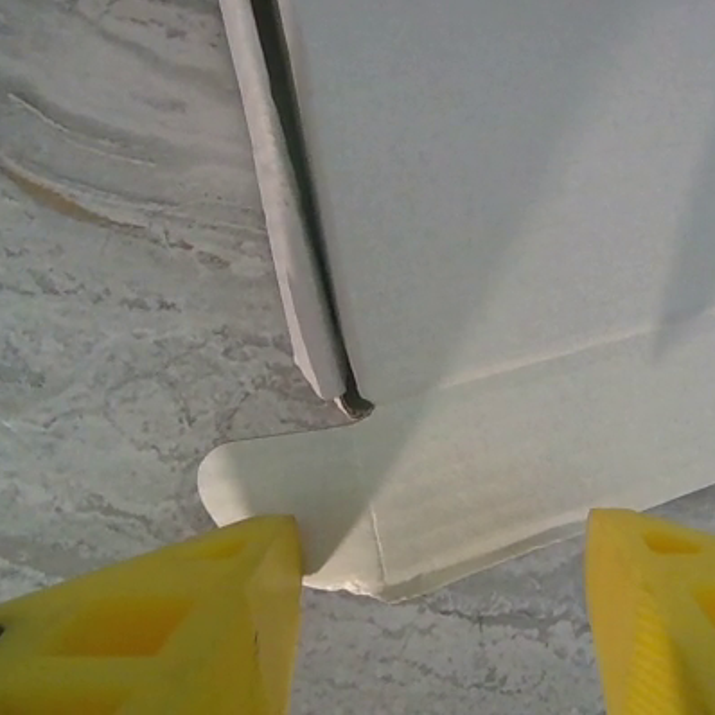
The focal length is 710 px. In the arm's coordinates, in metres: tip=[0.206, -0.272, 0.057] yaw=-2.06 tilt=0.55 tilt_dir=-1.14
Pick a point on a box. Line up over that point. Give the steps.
Box: at (622, 132)
Where the gripper would land: (381, 487)
Error right in the image: about 0.048 m
Error up in the image: about 0.064 m
Image right, in the arm's axes = (cos(yaw), sin(yaw)) = (cos(-2.06), sin(-2.06)) = (-0.470, -0.883)
Image up, in the arm's axes = (-sin(yaw), cos(yaw)) = (0.883, -0.470)
Move = error right * image right + error up * image up = 0.048 * (-0.470, -0.883) + 0.064 * (0.883, -0.470) = (0.034, -0.072) m
New position = tip + move = (0.206, -0.272) + (0.034, -0.072) = (0.240, -0.344) m
Length of the move = sqrt(0.034^2 + (-0.072)^2) = 0.080 m
Lined up before the move (within 0.02 m)? 0.080 >= 0.02, so no
